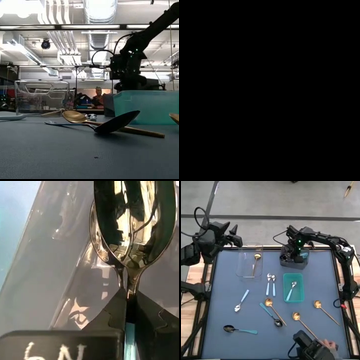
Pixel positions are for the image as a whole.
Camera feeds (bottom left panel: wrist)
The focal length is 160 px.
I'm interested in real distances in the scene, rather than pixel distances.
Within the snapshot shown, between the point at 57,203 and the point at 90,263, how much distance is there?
65mm

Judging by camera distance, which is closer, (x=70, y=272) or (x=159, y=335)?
(x=159, y=335)

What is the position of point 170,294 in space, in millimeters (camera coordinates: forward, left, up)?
(143, -76, -23)

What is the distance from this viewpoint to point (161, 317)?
2.51 inches

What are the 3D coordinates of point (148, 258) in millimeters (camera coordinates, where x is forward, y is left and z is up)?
(84, -32, 7)

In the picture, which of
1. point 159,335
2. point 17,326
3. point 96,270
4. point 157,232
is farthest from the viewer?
point 17,326

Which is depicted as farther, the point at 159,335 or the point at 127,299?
the point at 127,299

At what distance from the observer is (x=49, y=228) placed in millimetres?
165

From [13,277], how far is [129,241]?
5.33 inches

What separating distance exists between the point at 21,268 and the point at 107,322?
0.443 feet

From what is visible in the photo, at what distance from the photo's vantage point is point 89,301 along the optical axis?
16.1cm

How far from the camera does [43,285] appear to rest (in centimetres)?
17.1

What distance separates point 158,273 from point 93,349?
12.8cm

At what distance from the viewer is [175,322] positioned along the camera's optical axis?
5.9 cm

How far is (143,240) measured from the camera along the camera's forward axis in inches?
3.25

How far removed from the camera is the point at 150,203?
0.08 m

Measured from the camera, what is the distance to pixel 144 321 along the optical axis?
0.07m
